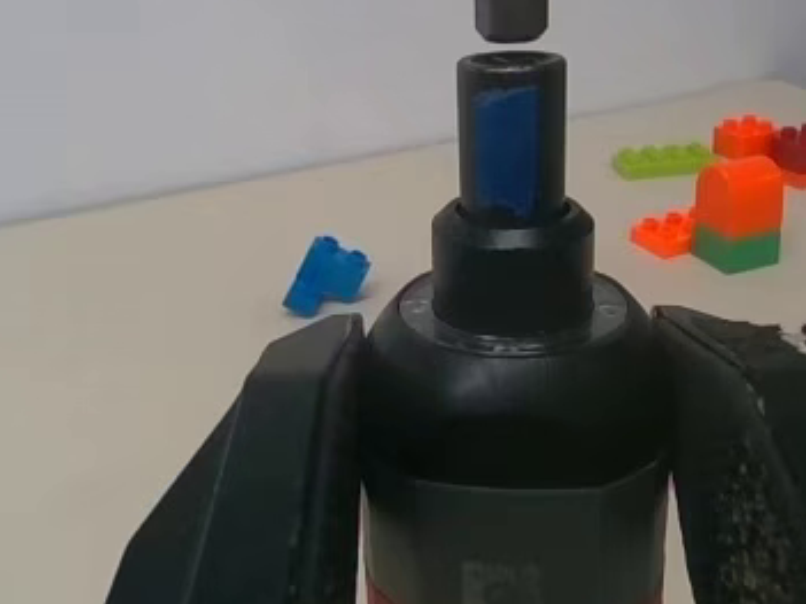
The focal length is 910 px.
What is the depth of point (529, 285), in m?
0.085
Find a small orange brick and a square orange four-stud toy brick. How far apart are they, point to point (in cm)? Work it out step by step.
Small orange brick: at (667, 237), depth ≈ 48.0 cm
Square orange four-stud toy brick: at (742, 196), depth ≈ 44.5 cm
Gap in the image plane ≈ 3.5 cm
Depth gap = 48.0 - 44.5 = 3.5 cm
Total distance = √(gap in the image plane² + depth gap²) = √(3.5² + 3.5²) = 4.9 cm
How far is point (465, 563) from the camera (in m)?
0.086
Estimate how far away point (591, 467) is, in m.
0.084
